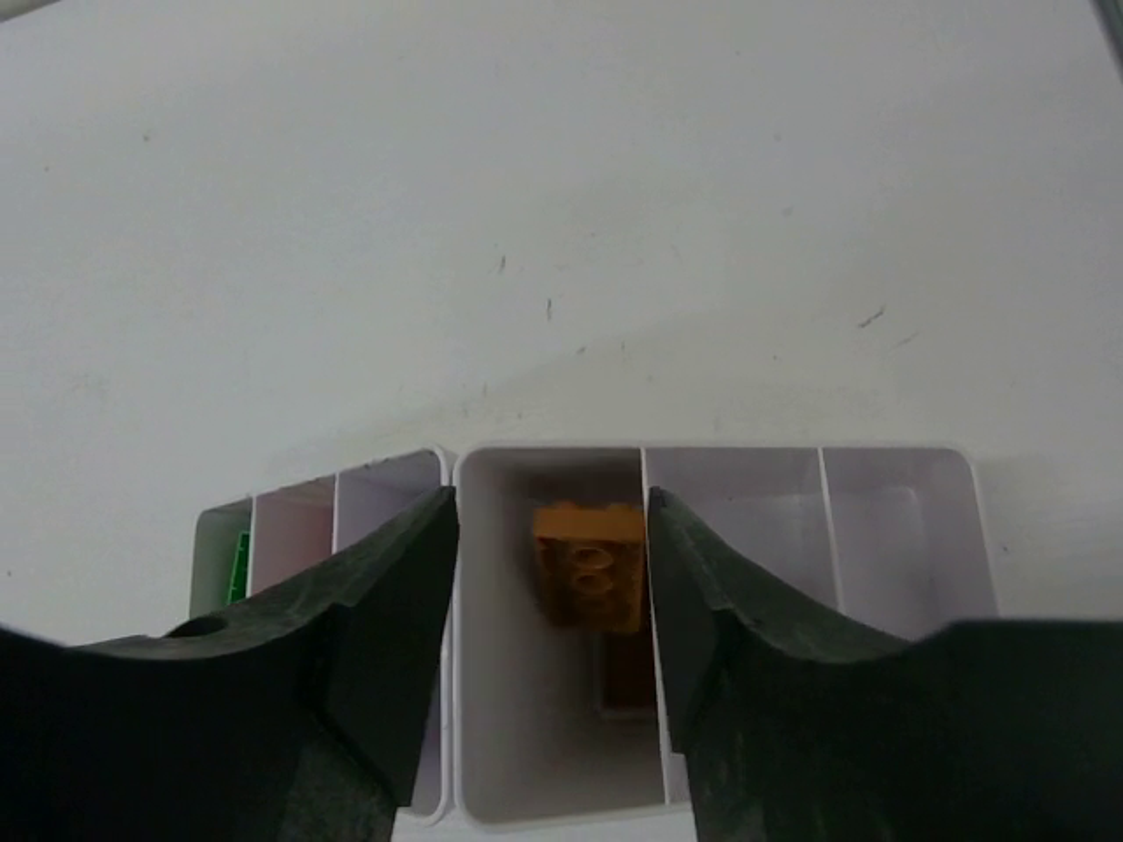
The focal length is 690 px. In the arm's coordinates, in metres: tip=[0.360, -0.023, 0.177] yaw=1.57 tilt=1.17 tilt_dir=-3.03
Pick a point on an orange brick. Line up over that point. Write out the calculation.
Orange brick: at (586, 560)
Spot straight below the gripper: (594, 527)
Gap right in the picture ≈ -0.005 m
Gap up in the picture ≈ -0.008 m
Picture right, in the arm's axes = (cos(yaw), sin(yaw)) = (cos(1.57), sin(1.57)) = (0.001, 1.000)
Picture up, in the arm's axes = (-sin(yaw), cos(yaw)) = (-1.000, 0.001)
Move = gap right × picture right + gap up × picture up = -0.005 × (0.001, 1.000) + (-0.008) × (-1.000, 0.001) = (0.008, -0.005) m
Goal = tip + move = (0.360, -0.023) + (0.008, -0.005) = (0.368, -0.028) m
Length of the move = √(0.008² + (-0.005)²) = 0.009 m
Lined up to begin with (within 0.02 m)? 0.009 < 0.02, so yes
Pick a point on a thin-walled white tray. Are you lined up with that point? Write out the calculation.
Thin-walled white tray: at (736, 462)
Spot straight below the gripper: (594, 527)
Gap right in the picture ≈ 0.037 m
Gap up in the picture ≈ 0.024 m
Picture right, in the arm's axes = (cos(yaw), sin(yaw)) = (cos(1.57), sin(1.57)) = (0.001, 1.000)
Picture up, in the arm's axes = (-sin(yaw), cos(yaw)) = (-1.000, 0.001)
Move = gap right × picture right + gap up × picture up = 0.037 × (0.001, 1.000) + 0.024 × (-1.000, 0.001) = (-0.024, 0.037) m
Goal = tip + move = (0.360, -0.023) + (-0.024, 0.037) = (0.336, 0.014) m
Length of the move = √((-0.024)² + 0.037²) = 0.044 m
Lined up (within 0.02 m)? 0.044 ≥ 0.02, so no
